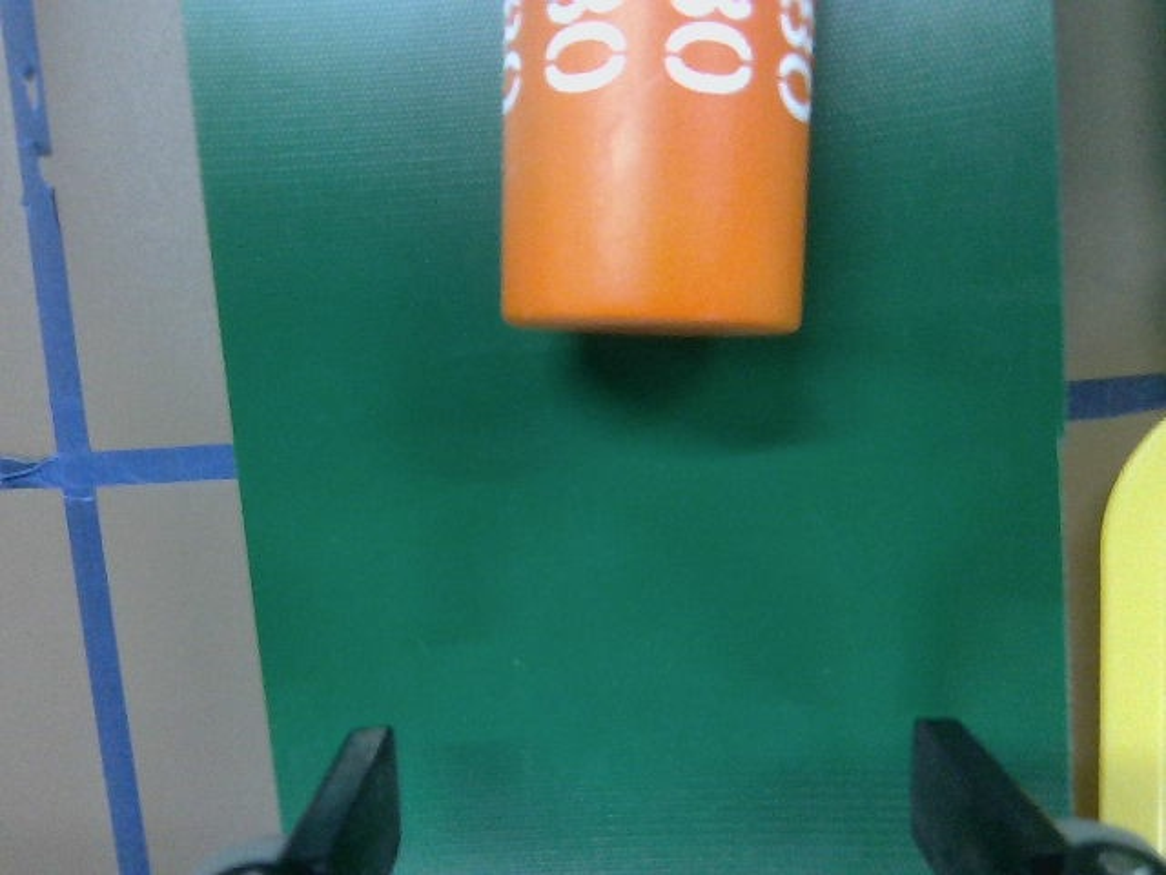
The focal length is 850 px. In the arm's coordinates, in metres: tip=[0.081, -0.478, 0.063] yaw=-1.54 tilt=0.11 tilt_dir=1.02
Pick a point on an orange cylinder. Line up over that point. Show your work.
Orange cylinder: at (658, 113)
Going straight down, the gripper lands at: (648, 742)
Gap right in the picture ≈ 0.004 m
Gap up in the picture ≈ 0.103 m
Picture right, in the arm's axes = (cos(yaw), sin(yaw)) = (cos(-1.54), sin(-1.54)) = (0.031, -1.000)
Picture up, in the arm's axes = (-sin(yaw), cos(yaw)) = (1.000, 0.031)
Move = gap right × picture right + gap up × picture up = 0.004 × (0.031, -1.000) + 0.103 × (1.000, 0.031) = (0.103, -0.001) m
Target = tip + move = (0.081, -0.478) + (0.103, -0.001) = (0.184, -0.479) m
Distance to move = √(0.103² + (-0.001)²) = 0.103 m
Already lined up (within 0.02 m)? 0.103 ≥ 0.02, so no
